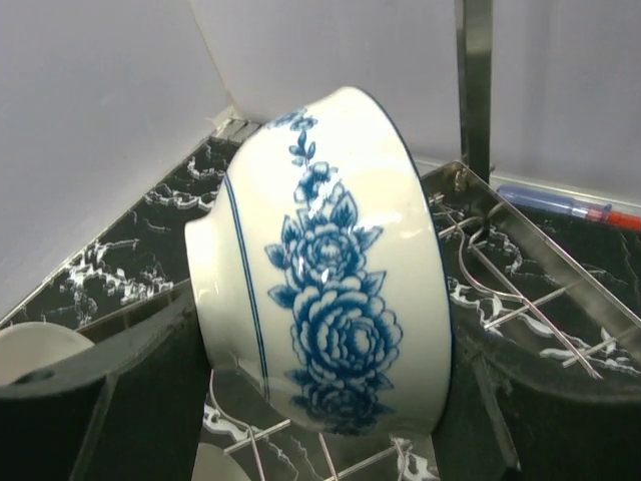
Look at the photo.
Query: Give your best guess for how wide the floral bowl is. [cm]
Result: 6 cm
